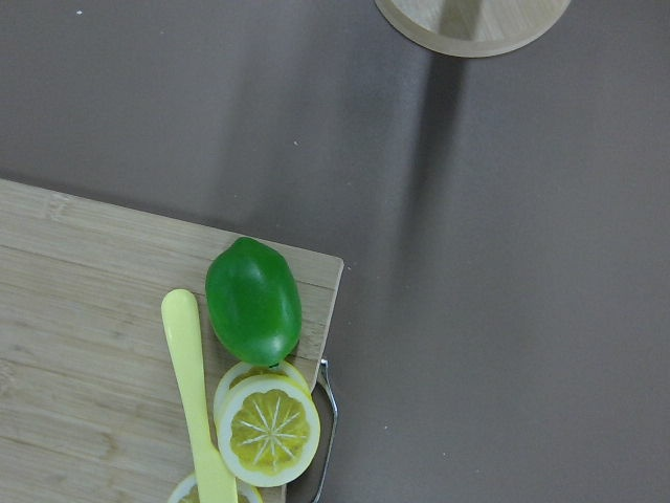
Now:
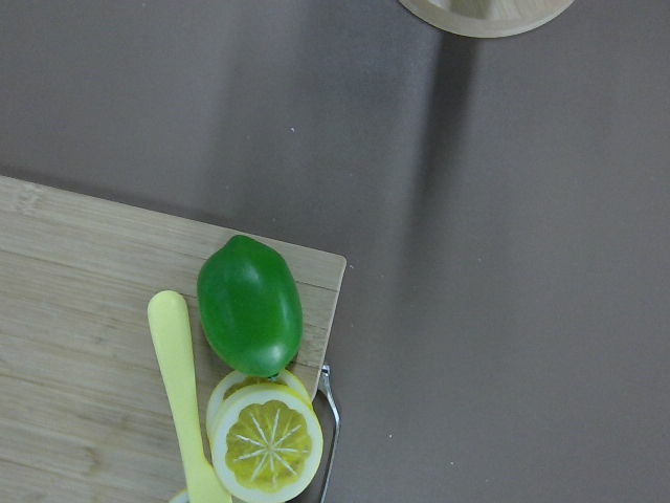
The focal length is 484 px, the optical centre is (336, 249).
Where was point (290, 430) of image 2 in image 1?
[290, 417]
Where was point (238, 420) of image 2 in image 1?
[242, 408]
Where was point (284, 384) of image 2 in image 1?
[284, 374]
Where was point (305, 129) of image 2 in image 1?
[306, 142]
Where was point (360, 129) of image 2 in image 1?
[357, 142]
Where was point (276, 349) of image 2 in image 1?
[276, 339]
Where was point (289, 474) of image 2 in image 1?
[288, 458]
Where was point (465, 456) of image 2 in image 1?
[455, 447]
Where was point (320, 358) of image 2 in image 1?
[319, 352]
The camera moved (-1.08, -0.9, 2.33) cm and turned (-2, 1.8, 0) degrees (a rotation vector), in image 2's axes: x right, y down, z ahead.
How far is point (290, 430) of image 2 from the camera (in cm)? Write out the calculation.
Same point in image 1: (290, 417)
Lens distortion: small
Without the rotation = (290, 417) rotated by (2, -1.8, 0) degrees = (275, 399)
Shift in y = 399 - 430 = -31 px
Pixels from centre = 399 - 249 = 150 px
Depth = (focal length · move down - pixels from centre · move ahead) / shift = (484 · (-0.9) - 150 · 2.33) / (-31) = (-435.6 - 349.5) / (-31) = -785.1 / (-31) = 25.3 cm
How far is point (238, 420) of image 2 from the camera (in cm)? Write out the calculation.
Same point in image 1: (242, 408)
Lens distortion: small
Without the rotation = (242, 408) rotated by (2, -1.8, 0) degrees = (227, 390)
Shift in y = 390 - 420 = -30 px
Pixels from centre = 390 - 249 = 141 px
Depth = (focal length · move down - pixels from centre · move ahead) / shift = (484 · (-0.9) - 141 · 2.33) / (-30) = (-435.6 - 328.53) / (-30) = -764.13 / (-30) = 25.5 cm
